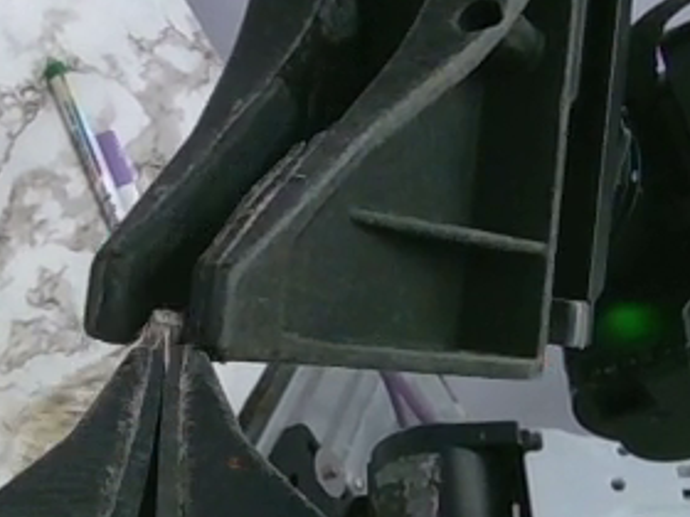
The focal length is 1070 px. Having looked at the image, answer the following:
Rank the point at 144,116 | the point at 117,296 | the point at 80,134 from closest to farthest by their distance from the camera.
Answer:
1. the point at 117,296
2. the point at 80,134
3. the point at 144,116

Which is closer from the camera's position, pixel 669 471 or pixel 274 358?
pixel 274 358

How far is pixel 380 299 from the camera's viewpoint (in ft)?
0.58

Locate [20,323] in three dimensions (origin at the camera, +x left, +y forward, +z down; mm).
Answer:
(143, 458, 29)

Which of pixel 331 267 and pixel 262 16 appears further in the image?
pixel 262 16

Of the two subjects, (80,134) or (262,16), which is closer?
(262,16)

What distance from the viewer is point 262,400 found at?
1.991 feet

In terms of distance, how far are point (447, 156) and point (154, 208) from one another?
0.191 ft

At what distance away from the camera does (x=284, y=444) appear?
0.60m

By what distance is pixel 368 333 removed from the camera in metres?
0.17

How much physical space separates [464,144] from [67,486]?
0.12 metres

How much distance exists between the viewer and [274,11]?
206 millimetres

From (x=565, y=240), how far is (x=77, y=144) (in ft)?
1.22

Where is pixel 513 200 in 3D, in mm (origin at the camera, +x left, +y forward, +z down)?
(-30, 200, -11)

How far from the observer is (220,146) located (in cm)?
17.5

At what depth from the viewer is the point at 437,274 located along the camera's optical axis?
19.2cm

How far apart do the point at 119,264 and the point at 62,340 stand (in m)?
0.34

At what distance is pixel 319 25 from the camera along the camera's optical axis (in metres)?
0.20

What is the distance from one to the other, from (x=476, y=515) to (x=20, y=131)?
0.902 feet

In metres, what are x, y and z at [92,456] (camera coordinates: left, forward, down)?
(0.024, 0.100, 0.019)

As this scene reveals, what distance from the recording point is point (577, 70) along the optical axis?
221mm

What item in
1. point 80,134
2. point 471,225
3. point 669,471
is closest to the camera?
point 471,225

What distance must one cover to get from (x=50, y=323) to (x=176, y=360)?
0.36 metres
